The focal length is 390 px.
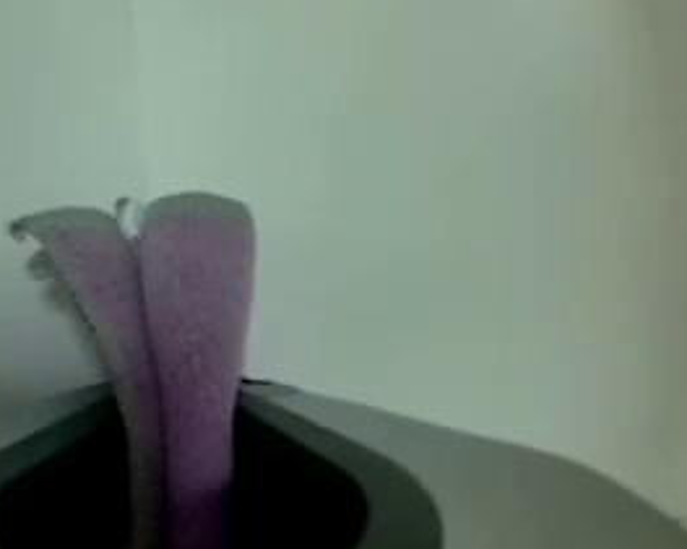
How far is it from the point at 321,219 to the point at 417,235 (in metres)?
0.035

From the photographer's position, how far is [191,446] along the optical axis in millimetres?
84

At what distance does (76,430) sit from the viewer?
66 millimetres

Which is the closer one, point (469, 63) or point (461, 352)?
point (469, 63)

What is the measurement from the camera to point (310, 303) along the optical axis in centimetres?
15.7

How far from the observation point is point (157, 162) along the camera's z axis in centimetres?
14.7

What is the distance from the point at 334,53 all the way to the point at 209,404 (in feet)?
0.401

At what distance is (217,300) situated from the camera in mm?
89

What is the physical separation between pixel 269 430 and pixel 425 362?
0.289ft

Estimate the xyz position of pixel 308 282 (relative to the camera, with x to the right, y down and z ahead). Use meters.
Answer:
(-0.013, 0.003, 0.155)

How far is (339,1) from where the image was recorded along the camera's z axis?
0.127 m

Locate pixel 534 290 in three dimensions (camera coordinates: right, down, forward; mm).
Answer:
(67, 7, 145)

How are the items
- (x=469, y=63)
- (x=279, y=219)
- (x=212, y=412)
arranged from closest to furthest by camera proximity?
(x=212, y=412), (x=469, y=63), (x=279, y=219)

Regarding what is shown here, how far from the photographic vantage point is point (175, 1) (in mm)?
128

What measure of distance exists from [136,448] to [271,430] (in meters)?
0.031

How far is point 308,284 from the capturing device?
156 millimetres

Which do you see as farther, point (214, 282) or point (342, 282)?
point (342, 282)

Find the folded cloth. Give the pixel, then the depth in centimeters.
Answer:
(188, 310), 8.5 centimeters
